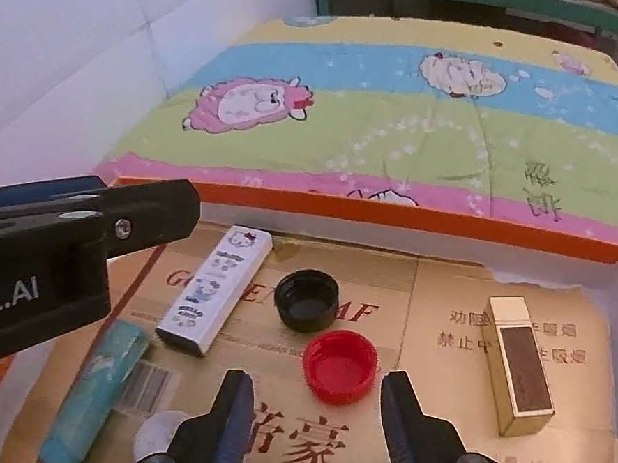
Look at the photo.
Against the red cap at 341,361, in depth from the camera, the cartoon-print cloth at 426,113 is farther.
To sit at the horizontal centre of the frame, the cartoon-print cloth at 426,113 should move left.
The red cap at 341,361 is the target; the vertical direction the cartoon-print cloth at 426,113 needs to travel in the image is down.
